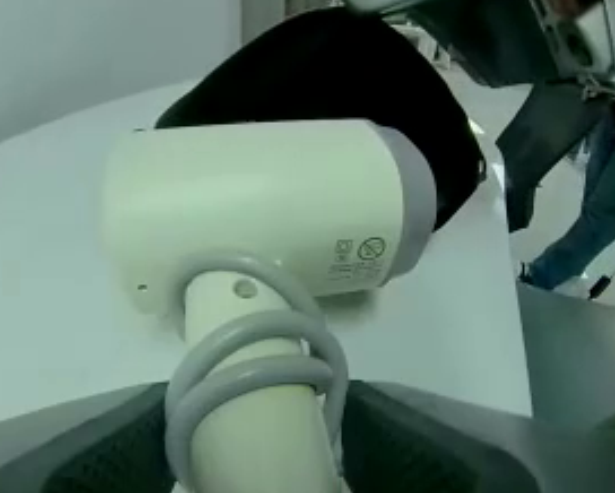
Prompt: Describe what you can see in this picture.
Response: A cream hair dryer with a grey end is between two dark gripper fingers, above a white table. A black object sits behind it. At the right, beyond the table's edge, part of a person in blue trousers can be seen.

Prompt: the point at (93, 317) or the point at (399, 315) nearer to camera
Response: The point at (93, 317)

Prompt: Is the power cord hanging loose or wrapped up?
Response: The cord is wrapped around the handle.

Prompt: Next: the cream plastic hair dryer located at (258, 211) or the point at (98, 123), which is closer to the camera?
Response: The cream plastic hair dryer located at (258, 211)

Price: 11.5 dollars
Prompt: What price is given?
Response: 11.5 dollars

